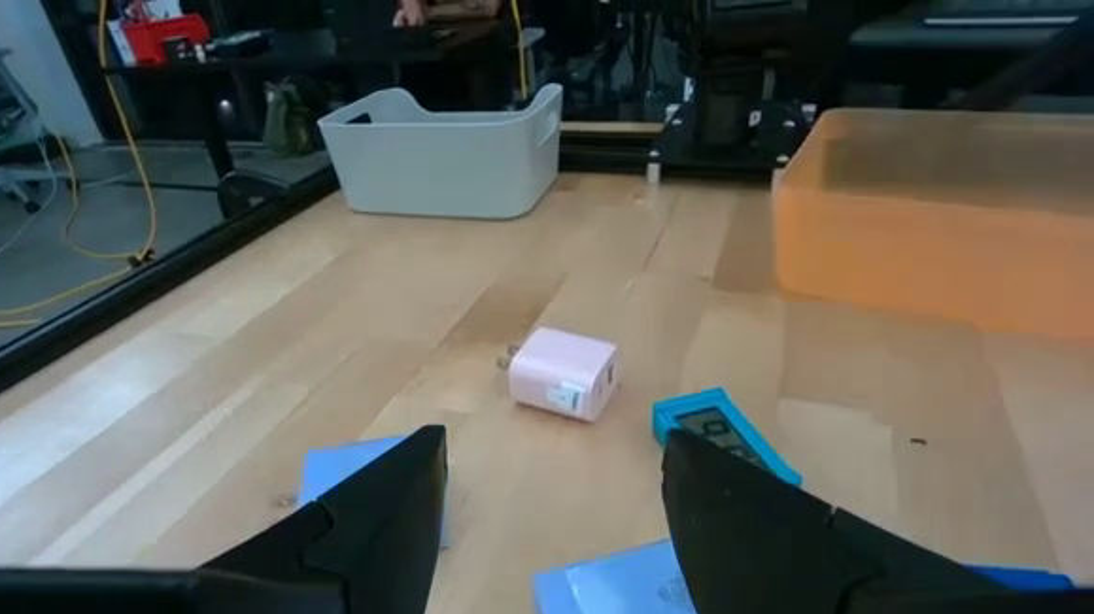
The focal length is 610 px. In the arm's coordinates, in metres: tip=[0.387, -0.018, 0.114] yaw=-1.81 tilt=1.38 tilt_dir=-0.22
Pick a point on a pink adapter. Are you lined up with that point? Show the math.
Pink adapter: pixel (562, 375)
Spot straight below the gripper: below the image
Offset right in the image ≈ 0.015 m
Offset up in the image ≈ 0.158 m
Image right, in the arm's axes = (cos(yaw), sin(yaw)) = (cos(-1.81), sin(-1.81)) = (-0.237, -0.972)
Image up, in the arm's axes = (-sin(yaw), cos(yaw)) = (0.972, -0.237)
Move = offset right * image right + offset up * image up = 0.015 * (-0.237, -0.972) + 0.158 * (0.972, -0.237) = (0.150, -0.052) m
Target = tip + move = (0.387, -0.018) + (0.150, -0.052) = (0.537, -0.070) m
Length of the move = sqrt(0.150^2 + (-0.052)^2) = 0.159 m
Lined up (within 0.02 m)? 0.159 >= 0.02, so no
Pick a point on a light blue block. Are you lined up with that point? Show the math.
Light blue block: pixel (335, 461)
Spot straight below the gripper: below the image
Offset right in the image ≈ -0.083 m
Offset up in the image ≈ 0.107 m
Image right, in the arm's axes = (cos(yaw), sin(yaw)) = (cos(-1.81), sin(-1.81)) = (-0.237, -0.972)
Image up, in the arm's axes = (-sin(yaw), cos(yaw)) = (0.972, -0.237)
Move = offset right * image right + offset up * image up = -0.083 * (-0.237, -0.972) + 0.107 * (0.972, -0.237) = (0.124, 0.055) m
Target = tip + move = (0.387, -0.018) + (0.124, 0.055) = (0.511, 0.037) m
Length of the move = sqrt(0.124^2 + 0.055^2) = 0.136 m
Lined up (within 0.02 m)? 0.136 >= 0.02, so no
